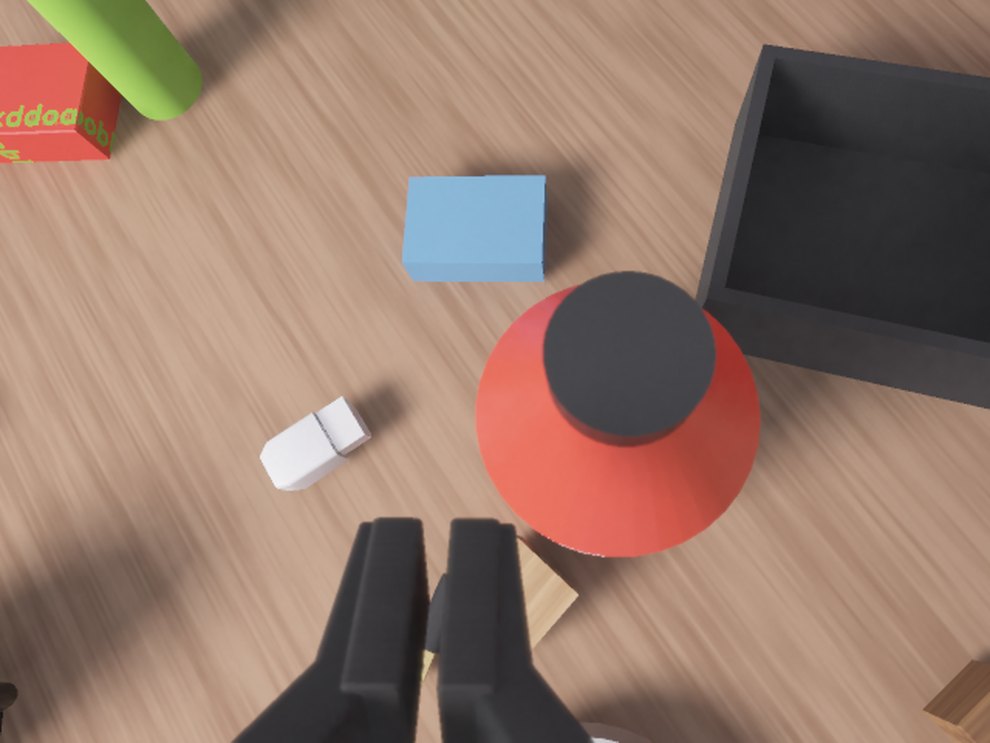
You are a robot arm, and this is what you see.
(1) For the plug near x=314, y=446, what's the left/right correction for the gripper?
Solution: 68mm to the left
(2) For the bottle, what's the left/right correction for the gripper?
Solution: 29mm to the right
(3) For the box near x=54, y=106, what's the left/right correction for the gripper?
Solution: 209mm to the left
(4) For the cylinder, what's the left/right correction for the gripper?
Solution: 161mm to the left
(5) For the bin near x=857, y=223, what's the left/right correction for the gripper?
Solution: 162mm to the right
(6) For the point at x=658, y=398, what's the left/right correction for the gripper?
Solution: 36mm to the right
